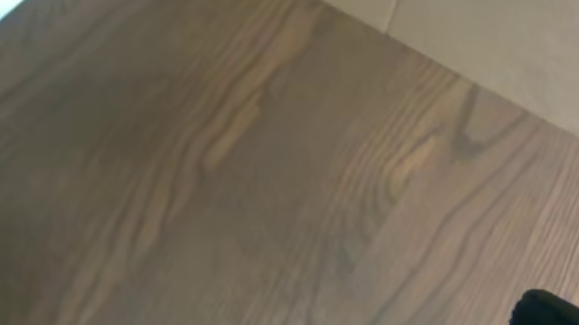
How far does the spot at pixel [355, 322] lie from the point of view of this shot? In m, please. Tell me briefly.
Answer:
The estimated depth of the spot at pixel [355, 322] from the camera is 0.522 m.
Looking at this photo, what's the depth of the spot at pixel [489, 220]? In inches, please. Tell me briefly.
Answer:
Measured from the camera, the spot at pixel [489, 220] is 22.7 in away.
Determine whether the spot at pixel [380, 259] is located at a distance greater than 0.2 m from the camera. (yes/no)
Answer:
Yes
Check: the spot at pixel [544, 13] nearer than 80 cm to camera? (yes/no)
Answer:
Yes
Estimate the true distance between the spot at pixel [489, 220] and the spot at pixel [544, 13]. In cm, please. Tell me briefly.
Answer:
Straight-line distance, the spot at pixel [489, 220] to the spot at pixel [544, 13]: 21.1 cm.
